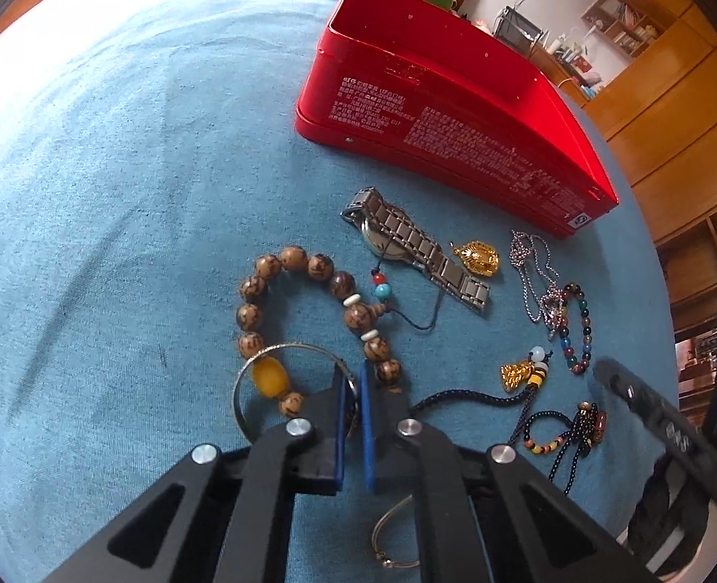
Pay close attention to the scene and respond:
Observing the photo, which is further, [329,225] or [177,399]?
[329,225]

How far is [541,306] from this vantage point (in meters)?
0.178

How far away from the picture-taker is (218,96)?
14.2 cm

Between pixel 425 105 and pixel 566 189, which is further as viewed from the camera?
pixel 566 189

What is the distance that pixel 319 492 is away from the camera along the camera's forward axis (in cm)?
6.4

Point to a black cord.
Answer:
[482, 396]

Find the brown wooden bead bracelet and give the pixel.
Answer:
[298,259]

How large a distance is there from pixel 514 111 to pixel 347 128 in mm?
289

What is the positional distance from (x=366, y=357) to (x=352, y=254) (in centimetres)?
4.8

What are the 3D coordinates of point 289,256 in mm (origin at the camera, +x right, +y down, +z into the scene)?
(-28, -14, 120)

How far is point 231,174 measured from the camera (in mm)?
129

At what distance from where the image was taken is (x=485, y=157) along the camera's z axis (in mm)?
150

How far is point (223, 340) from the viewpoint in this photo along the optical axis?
107 mm

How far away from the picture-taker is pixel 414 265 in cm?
14.7

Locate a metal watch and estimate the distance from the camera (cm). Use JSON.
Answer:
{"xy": [415, 247], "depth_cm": 14.4}

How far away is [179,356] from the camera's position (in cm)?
9.8

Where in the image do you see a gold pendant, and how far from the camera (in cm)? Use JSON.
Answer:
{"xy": [477, 259], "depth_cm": 16.1}

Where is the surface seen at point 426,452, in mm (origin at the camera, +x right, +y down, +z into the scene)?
(17, 40, 67)

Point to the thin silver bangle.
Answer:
[268,349]

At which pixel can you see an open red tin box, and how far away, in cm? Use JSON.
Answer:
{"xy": [450, 107], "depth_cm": 12.3}

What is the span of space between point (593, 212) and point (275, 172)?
22.6 cm

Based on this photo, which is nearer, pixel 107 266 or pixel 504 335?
pixel 107 266

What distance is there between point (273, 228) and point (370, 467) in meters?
0.103
